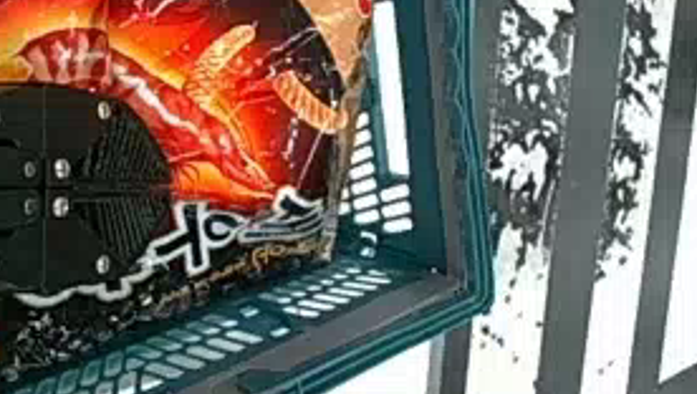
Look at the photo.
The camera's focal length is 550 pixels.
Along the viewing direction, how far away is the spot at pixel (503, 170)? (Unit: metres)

That's 1.722 metres.

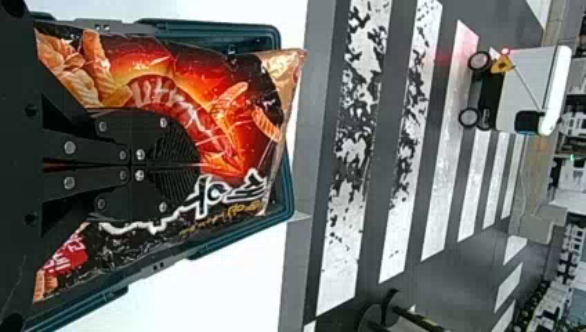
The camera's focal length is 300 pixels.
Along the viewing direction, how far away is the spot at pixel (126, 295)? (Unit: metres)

That's 0.390 metres.

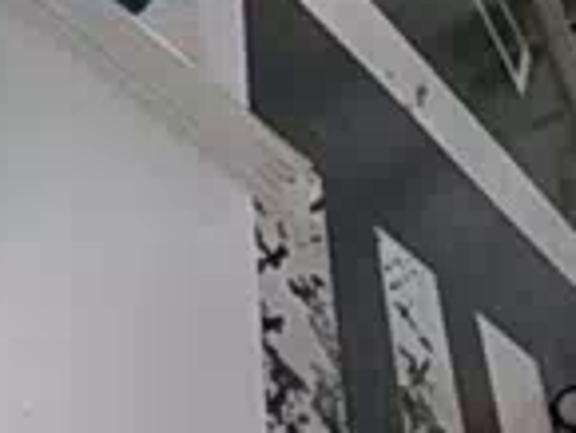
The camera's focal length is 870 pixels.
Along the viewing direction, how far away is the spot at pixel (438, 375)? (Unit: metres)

That's 2.834 metres.

